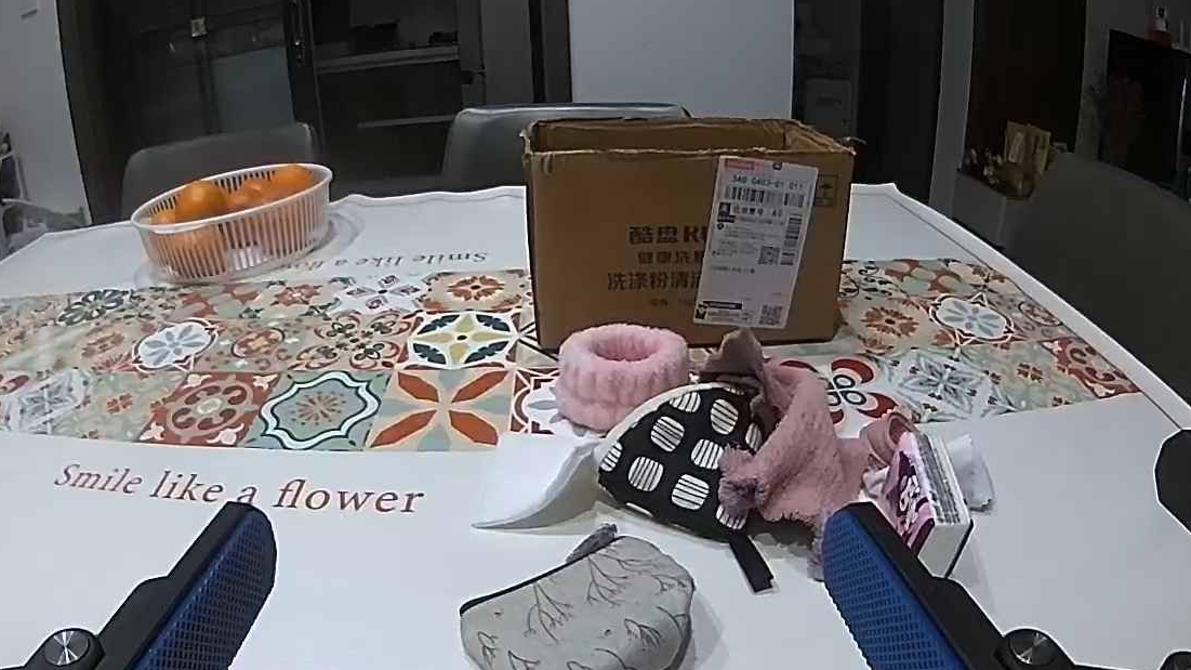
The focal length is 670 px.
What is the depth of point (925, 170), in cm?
276.4
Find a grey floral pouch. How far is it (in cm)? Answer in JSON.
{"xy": [595, 630], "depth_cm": 24.2}
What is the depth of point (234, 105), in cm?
176.0
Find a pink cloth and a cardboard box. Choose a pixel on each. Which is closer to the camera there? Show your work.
Pink cloth: pixel (612, 366), depth ≈ 38.4 cm
Cardboard box: pixel (619, 195), depth ≈ 43.9 cm
Comparison: 38.4 < 43.9
Answer: pink cloth
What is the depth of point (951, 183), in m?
2.50
